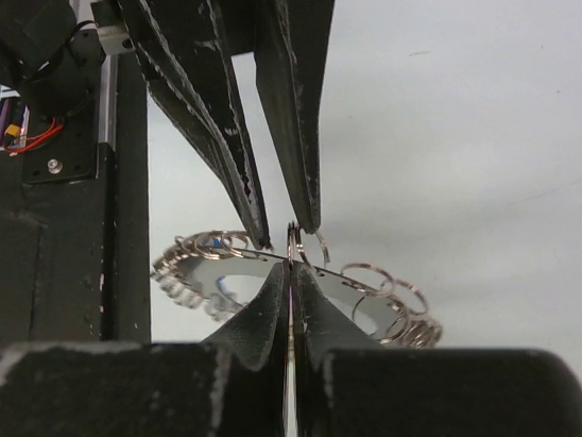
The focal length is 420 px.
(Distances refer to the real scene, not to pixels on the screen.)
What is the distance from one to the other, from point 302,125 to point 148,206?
1.010ft

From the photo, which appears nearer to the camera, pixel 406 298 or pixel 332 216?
pixel 406 298

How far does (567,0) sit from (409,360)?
65.4 cm

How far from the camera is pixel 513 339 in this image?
35.5cm

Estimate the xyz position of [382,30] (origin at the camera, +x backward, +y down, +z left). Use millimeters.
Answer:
(-497, -225, -110)

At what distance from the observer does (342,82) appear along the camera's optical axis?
46.6 centimetres

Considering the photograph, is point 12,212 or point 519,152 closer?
point 12,212

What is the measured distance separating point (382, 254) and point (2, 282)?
34.6 cm

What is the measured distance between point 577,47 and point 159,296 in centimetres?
54.4

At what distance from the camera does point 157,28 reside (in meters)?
0.115

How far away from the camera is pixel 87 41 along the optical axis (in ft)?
1.556

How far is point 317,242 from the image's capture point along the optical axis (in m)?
0.388

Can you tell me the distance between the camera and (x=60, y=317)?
359 mm

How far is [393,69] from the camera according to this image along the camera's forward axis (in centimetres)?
47.3

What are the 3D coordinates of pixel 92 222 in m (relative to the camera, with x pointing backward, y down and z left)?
(-0.395, 0.004, 0.189)

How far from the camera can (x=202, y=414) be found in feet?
0.102

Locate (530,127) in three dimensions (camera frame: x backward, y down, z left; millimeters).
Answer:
(-443, -98, -258)

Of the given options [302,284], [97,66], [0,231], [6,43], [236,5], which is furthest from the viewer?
[97,66]

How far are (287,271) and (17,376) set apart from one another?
0.103 m

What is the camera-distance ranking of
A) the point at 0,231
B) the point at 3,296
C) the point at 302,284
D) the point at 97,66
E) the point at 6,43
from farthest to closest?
the point at 97,66 > the point at 0,231 > the point at 3,296 > the point at 6,43 > the point at 302,284

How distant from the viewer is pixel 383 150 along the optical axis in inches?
16.97

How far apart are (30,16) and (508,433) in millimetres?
421

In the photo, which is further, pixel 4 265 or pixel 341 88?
pixel 341 88
